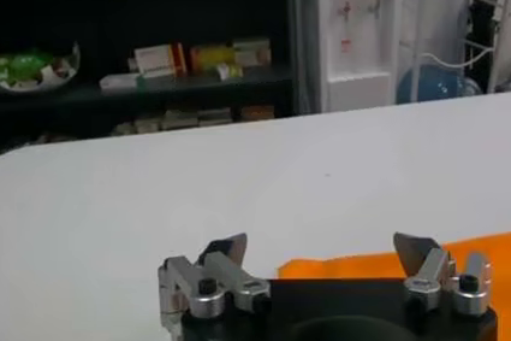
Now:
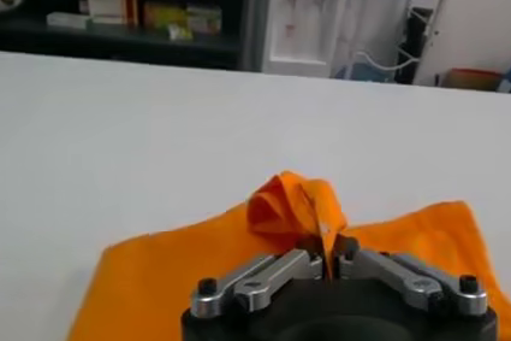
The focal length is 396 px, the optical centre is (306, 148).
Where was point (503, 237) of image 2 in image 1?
out of view
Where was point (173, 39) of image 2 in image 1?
[224, 79]
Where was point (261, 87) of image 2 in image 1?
[354, 131]
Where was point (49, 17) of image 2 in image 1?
[102, 82]
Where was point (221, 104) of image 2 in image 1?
[309, 168]
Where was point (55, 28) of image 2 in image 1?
[109, 91]
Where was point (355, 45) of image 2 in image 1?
[417, 46]
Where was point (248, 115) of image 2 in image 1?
[350, 179]
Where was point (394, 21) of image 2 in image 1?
[456, 10]
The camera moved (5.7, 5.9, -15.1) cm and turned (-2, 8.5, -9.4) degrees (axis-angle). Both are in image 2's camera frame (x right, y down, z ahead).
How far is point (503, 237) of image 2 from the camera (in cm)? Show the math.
Same point in image 1: out of view, so can't triangulate
Depth by eye ~ 39.2 cm
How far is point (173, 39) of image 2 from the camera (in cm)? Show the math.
Same point in image 1: (224, 79)
Lens distortion: small
With the camera's turn undone = (224, 79) rotated by (2, -8.5, 9.4) degrees = (174, 43)
Shift in y = 43 - 39 = 4 px, too small to triangulate
Depth by eye ~ 155.8 cm
